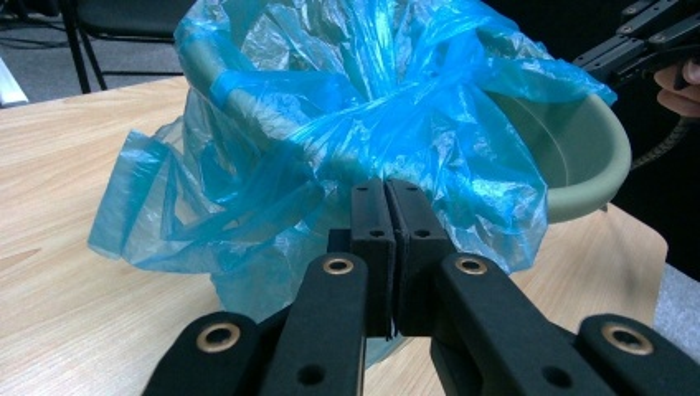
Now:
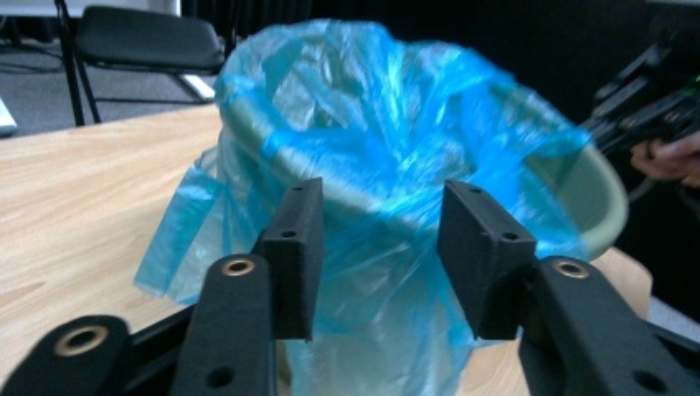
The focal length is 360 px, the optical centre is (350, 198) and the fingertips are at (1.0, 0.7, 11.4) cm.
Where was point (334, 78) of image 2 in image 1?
[312, 24]
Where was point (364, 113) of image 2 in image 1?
[344, 62]
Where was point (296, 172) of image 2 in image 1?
[242, 113]
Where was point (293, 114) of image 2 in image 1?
[264, 61]
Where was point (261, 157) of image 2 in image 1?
[212, 102]
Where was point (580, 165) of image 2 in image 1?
[581, 114]
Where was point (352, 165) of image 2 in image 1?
[304, 105]
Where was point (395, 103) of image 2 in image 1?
[381, 52]
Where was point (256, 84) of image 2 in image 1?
[219, 28]
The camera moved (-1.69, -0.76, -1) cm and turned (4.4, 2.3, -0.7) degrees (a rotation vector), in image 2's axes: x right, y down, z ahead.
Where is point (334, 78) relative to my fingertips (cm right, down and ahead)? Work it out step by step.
In image 1: (312, 24)
Lens distortion: small
Without the rotation = (312, 24) rotated by (-4.4, -2.3, 0.7) degrees = (301, 56)
Shift in x = 301 − 334 = -33 px
Pixels from centre = 301 − 350 = -49 px
Depth = (focal length × move right − pixels from centre × move ahead) ÷ shift = (360 × (-1.69) − (-49) × (-1)) ÷ (-33) = (-608.4 − 49) ÷ (-33) = -657.4 ÷ (-33) = 19.9 cm
Right of the camera = (x − centre x) × depth ÷ focal length = (334 − 350) × 19.9 ÷ 360 = -0.9 cm
Down from the camera = (y − centre y) × depth ÷ focal length = (78 − 198) × 19.9 ÷ 360 = -6.6 cm
Offset = (right, down, depth) − fingertips = (-0.9, -6.6, 19.9) − (1.0, 0.7, 11.4) = (-1.9, -7.3, 8.5) cm
Between the fingers? no
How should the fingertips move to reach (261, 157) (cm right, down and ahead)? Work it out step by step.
In image 1: (212, 102)
Lens distortion: small
Without the rotation = (212, 102) rotated by (-4.4, -2.3, 0.7) degrees = (199, 128)
Shift in x = 199 − 261 = -62 px
Pixels from centre = 199 − 350 = -151 px
Depth = (focal length × move right − pixels from centre × move ahead) ÷ shift = (360 × (-1.69) − (-151) × (-1)) ÷ (-62) = (-608.4 − 151) ÷ (-62) = -759.4 ÷ (-62) = 12.2 cm
Right of the camera = (x − centre x) × depth ÷ focal length = (261 − 350) × 12.2 ÷ 360 = -3.0 cm
Down from the camera = (y − centre y) × depth ÷ focal length = (157 − 198) × 12.2 ÷ 360 = -1.4 cm
Offset = (right, down, depth) − fingertips = (-3.0, -1.4, 12.2) − (1.0, 0.7, 11.4) = (-4.0, -2.1, 0.8) cm
Between the fingers? maybe
